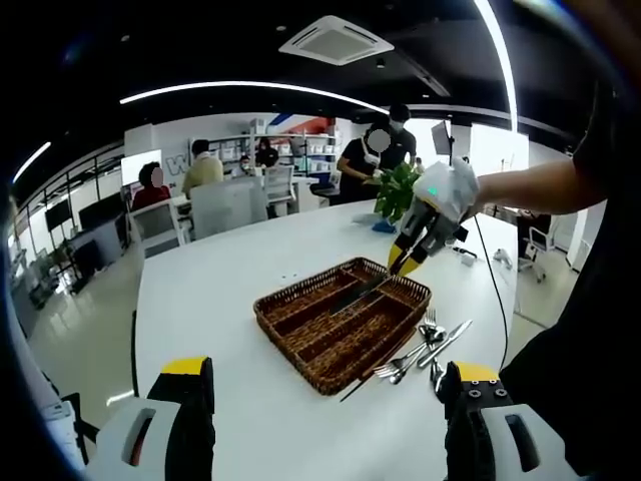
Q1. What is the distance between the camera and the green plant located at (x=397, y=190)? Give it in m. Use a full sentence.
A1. The distance from the camera to the green plant located at (x=397, y=190) is 0.817m.

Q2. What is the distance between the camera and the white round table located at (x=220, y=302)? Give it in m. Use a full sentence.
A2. The distance from the camera to the white round table located at (x=220, y=302) is 0.489m.

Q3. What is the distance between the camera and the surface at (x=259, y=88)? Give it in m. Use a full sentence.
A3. The distance from the camera to the surface at (x=259, y=88) is 3.284m.

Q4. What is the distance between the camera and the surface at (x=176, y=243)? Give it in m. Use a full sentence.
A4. The distance from the camera to the surface at (x=176, y=243) is 1.474m.

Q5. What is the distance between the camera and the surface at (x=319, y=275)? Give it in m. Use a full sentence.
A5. The distance from the camera to the surface at (x=319, y=275) is 0.542m.

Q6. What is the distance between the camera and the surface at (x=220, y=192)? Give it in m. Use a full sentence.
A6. The distance from the camera to the surface at (x=220, y=192) is 1.072m.

